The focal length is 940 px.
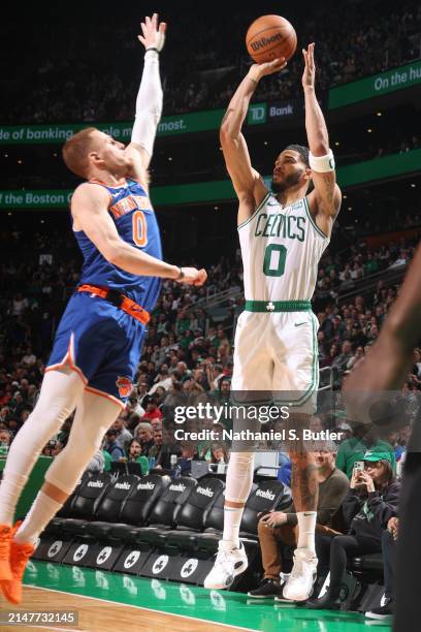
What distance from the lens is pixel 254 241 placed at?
5992 mm

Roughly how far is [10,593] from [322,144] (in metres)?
3.13

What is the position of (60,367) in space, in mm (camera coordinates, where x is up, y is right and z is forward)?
(-259, -762, 4797)

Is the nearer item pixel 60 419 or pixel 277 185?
pixel 60 419

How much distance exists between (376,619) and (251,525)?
5.15 ft

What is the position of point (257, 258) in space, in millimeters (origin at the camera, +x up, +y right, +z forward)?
(362, 296, 5965)

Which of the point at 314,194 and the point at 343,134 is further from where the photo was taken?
the point at 343,134

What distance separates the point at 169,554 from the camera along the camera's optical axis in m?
10.7

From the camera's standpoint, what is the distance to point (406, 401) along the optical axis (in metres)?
1.88

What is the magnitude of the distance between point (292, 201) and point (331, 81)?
20.5 m

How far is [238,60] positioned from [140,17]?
622 cm

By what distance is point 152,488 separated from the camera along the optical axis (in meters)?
10.7

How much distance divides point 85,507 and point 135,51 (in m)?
23.6

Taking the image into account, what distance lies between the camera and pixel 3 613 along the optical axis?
5344 mm

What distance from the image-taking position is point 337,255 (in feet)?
80.7

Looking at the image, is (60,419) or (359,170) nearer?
(60,419)

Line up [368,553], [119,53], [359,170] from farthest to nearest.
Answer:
1. [119,53]
2. [359,170]
3. [368,553]

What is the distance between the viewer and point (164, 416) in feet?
23.8

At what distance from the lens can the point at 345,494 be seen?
7398 millimetres

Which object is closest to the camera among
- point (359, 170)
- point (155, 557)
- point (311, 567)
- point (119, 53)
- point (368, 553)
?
point (311, 567)

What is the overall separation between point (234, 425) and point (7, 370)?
16.6m

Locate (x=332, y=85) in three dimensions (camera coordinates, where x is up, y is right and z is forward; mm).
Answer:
(6106, 3238, 25016)

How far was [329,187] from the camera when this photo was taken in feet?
19.1
